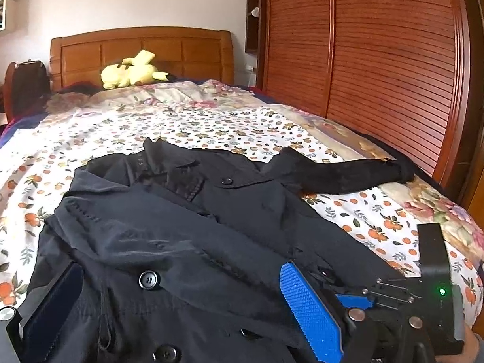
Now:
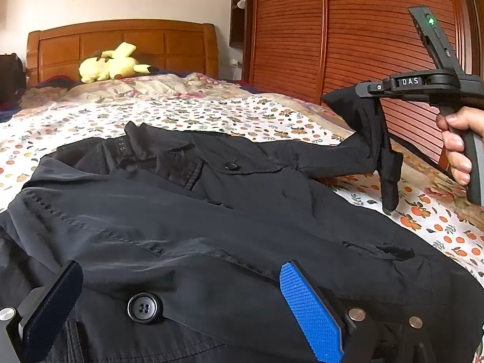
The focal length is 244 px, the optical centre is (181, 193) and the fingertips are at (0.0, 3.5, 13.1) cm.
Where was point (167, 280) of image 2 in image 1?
[163, 263]
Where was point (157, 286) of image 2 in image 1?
[157, 266]
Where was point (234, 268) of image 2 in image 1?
[205, 261]
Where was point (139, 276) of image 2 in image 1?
[146, 260]
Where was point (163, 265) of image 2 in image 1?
[162, 254]
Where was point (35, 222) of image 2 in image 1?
[76, 223]
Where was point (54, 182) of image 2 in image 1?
[88, 192]
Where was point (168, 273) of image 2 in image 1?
[164, 258]
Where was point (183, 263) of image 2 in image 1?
[175, 255]
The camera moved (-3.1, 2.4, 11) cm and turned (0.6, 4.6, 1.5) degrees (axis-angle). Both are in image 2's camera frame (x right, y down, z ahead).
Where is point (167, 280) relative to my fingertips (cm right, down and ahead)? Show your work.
Match in image 1: (163, 263)
Lens distortion: small
Corrected for the turn = (163, 263) rotated by (-0.6, -4.6, -1.5) degrees = (145, 267)
Shift in x = 145 - 167 = -22 px
Pixels from centre = 145 - 181 = -36 px
Depth = (focal length * move right - pixels from centre * move ahead) / shift = (244 * (-3.1) - (-36) * 11) / (-22) = (-756.4 - (-396)) / (-22) = -360.4 / (-22) = 16.4 cm
Right of the camera: about -1.0 cm
Down from the camera: about 6.1 cm
From the fingertips = (right, down, depth) - fingertips = (-1.0, 6.1, 16.4) - (0.0, 3.5, 13.1) = (-1.0, 2.6, 3.3) cm
Between the fingers? no
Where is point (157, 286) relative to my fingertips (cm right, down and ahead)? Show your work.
Match in image 1: (157, 266)
Lens distortion: small
Corrected for the turn = (157, 266) rotated by (-0.6, -4.6, -1.5) degrees = (139, 270)
Shift in x = 139 - 157 = -18 px
Pixels from centre = 139 - 181 = -42 px
Depth = (focal length * move right - pixels from centre * move ahead) / shift = (244 * (-3.1) - (-42) * 11) / (-18) = (-756.4 - (-462)) / (-18) = -294.4 / (-18) = 16.4 cm
Right of the camera: about -1.7 cm
Down from the camera: about 6.5 cm
From the fingertips = (right, down, depth) - fingertips = (-1.7, 6.5, 16.4) - (0.0, 3.5, 13.1) = (-1.7, 3.0, 3.3) cm
Between the fingers? no
